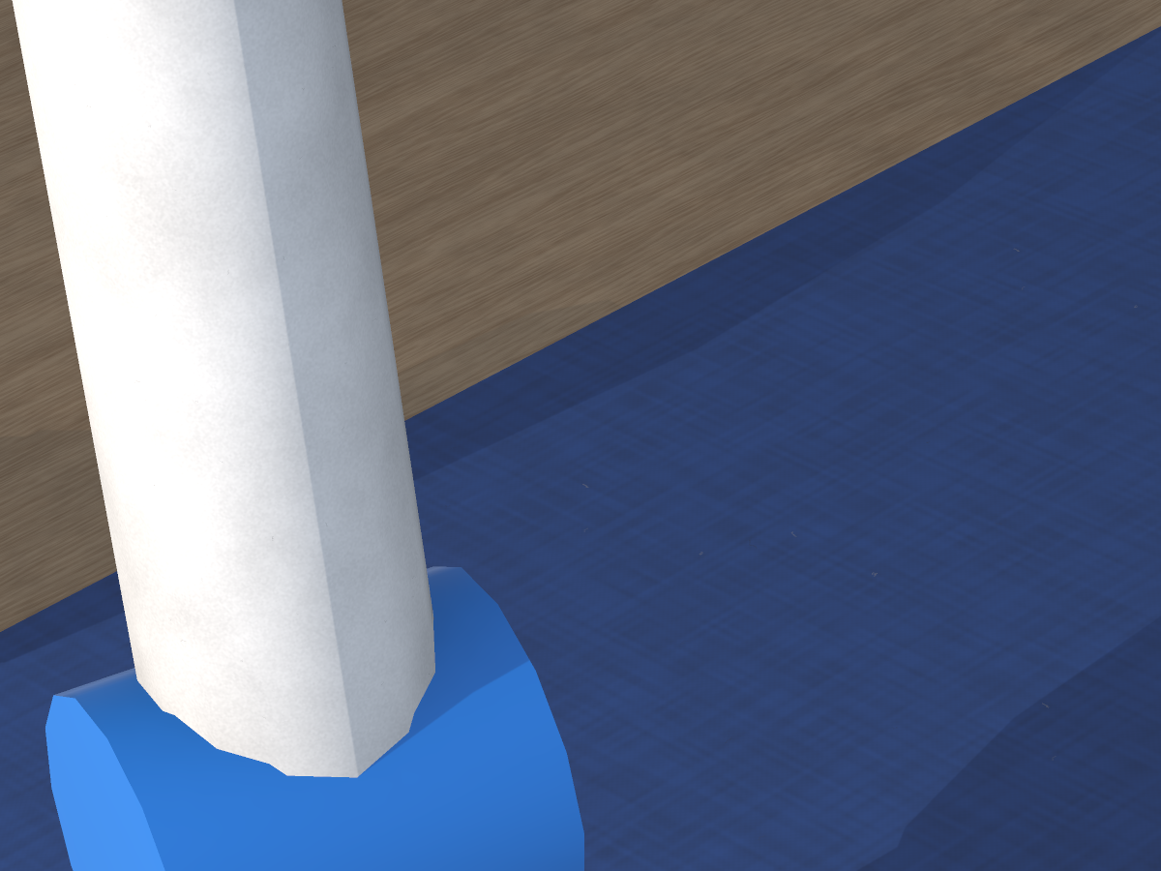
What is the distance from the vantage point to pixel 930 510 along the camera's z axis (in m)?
1.420

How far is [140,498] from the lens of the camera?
101.5cm

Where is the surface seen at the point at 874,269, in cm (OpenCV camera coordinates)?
(9.6, -5.4, 155.5)

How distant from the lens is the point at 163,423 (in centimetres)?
100.0

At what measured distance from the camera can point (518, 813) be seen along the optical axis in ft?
3.459

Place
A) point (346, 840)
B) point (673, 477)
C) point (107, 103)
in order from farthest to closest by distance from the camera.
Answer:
point (673, 477), point (346, 840), point (107, 103)

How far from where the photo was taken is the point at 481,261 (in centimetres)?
293.8

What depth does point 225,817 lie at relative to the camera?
1031mm

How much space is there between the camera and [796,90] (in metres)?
3.103

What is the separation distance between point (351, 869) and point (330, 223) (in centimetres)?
14.8

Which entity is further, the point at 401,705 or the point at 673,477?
the point at 673,477

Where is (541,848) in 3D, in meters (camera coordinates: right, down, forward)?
(-0.009, 0.092, 1.058)

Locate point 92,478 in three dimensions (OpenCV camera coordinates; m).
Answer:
(-0.282, 0.025, 2.752)

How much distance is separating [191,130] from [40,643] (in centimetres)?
46.3

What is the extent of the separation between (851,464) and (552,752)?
408 millimetres

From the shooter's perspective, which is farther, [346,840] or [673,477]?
[673,477]

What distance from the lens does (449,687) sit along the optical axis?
105.4 centimetres

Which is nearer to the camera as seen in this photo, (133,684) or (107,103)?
(107,103)

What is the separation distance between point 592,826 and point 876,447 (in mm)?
210

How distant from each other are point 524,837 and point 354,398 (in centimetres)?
11.4

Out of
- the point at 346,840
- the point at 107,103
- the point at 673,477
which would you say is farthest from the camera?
the point at 673,477

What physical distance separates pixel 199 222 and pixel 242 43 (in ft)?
0.130

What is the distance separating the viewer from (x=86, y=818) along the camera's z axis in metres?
1.077
